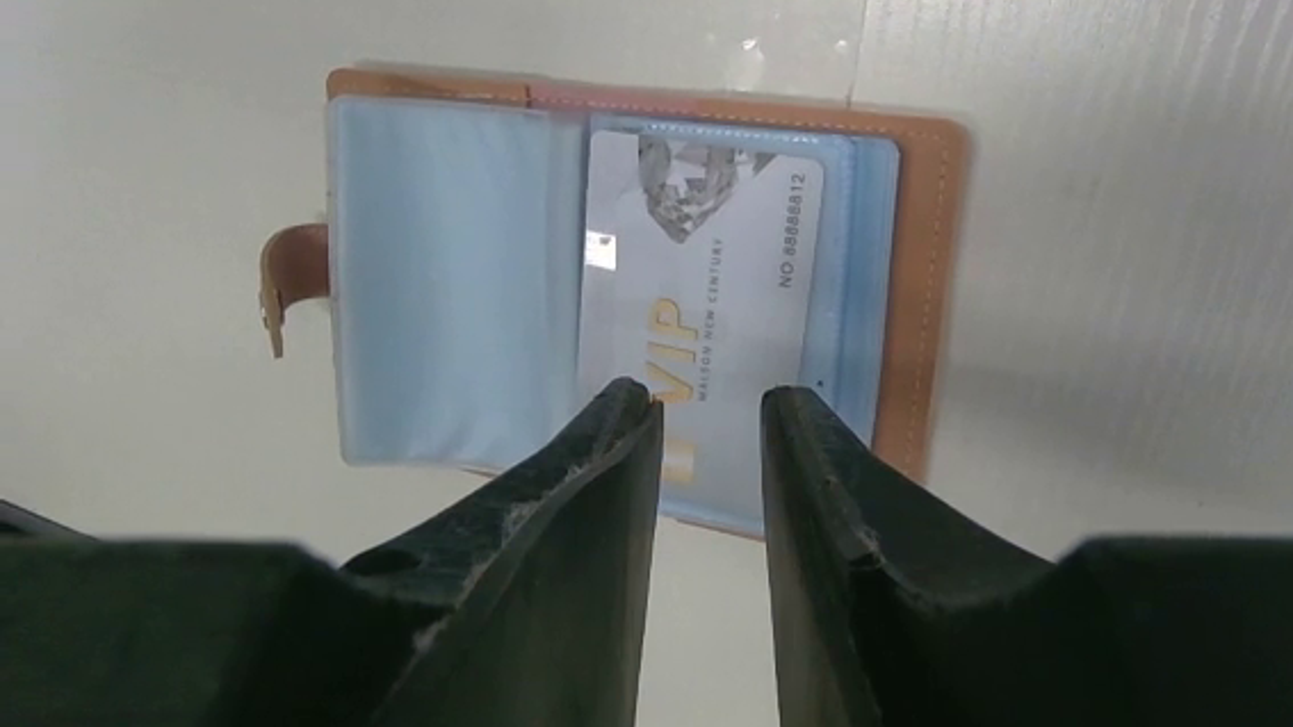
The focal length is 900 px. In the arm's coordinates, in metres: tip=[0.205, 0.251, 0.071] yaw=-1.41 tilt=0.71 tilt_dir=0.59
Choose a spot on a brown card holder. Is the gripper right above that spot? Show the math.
Brown card holder: pixel (936, 144)
Going straight down, the gripper lands at: (796, 321)
Error right in the image ≈ 0.028 m
Error up in the image ≈ 0.039 m
Image right, in the arm's axes = (cos(yaw), sin(yaw)) = (cos(-1.41), sin(-1.41)) = (0.160, -0.987)
Image up, in the arm's axes = (-sin(yaw), cos(yaw)) = (0.987, 0.160)
Move = error right × image right + error up × image up = 0.028 × (0.160, -0.987) + 0.039 × (0.987, 0.160) = (0.043, -0.021) m
New position = tip + move = (0.205, 0.251) + (0.043, -0.021) = (0.248, 0.230) m
Distance to move = √(0.043² + (-0.021)²) = 0.048 m
Lined up (within 0.02 m)? 0.048 ≥ 0.02, so no
